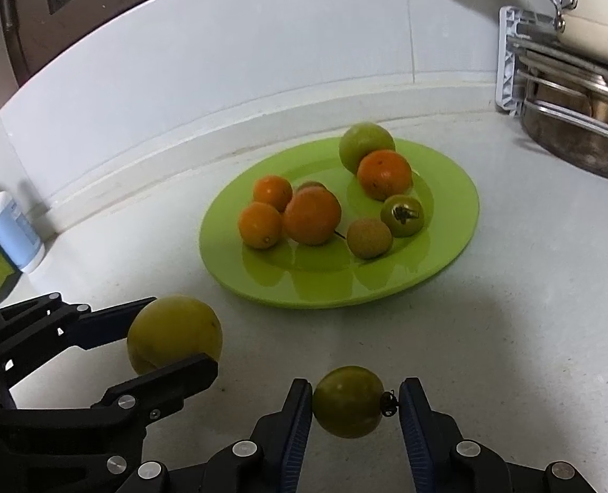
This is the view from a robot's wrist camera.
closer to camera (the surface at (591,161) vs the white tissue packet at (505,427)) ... not in the image
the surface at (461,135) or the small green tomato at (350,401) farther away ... the surface at (461,135)
